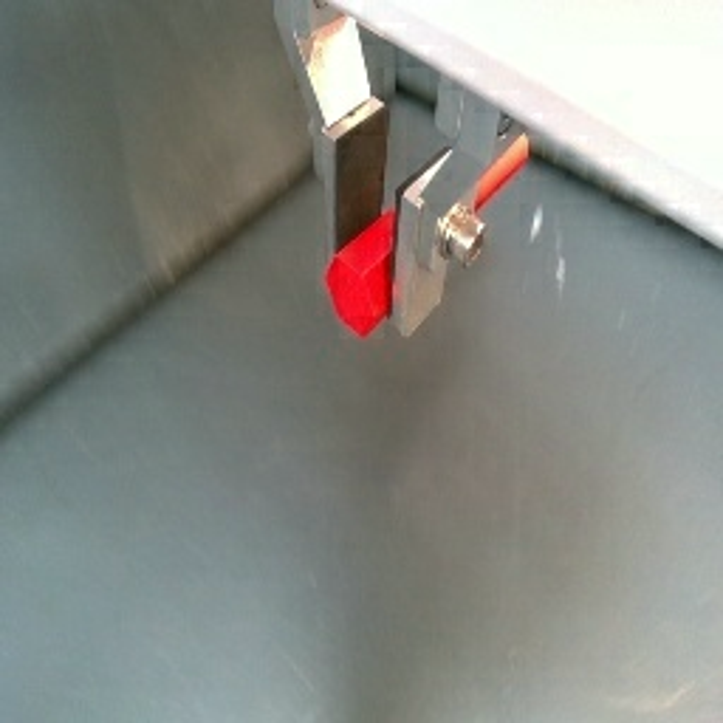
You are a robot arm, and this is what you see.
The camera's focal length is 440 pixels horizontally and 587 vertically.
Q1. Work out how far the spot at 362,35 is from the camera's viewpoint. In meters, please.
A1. Approx. 0.275 m.

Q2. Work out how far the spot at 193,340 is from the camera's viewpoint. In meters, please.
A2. Approx. 0.193 m.

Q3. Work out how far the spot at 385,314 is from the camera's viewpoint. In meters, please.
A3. Approx. 0.154 m.

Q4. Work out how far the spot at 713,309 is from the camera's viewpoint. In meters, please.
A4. Approx. 0.202 m.

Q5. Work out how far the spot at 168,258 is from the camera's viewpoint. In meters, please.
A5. Approx. 0.203 m.

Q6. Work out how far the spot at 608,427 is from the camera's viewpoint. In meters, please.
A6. Approx. 0.171 m.

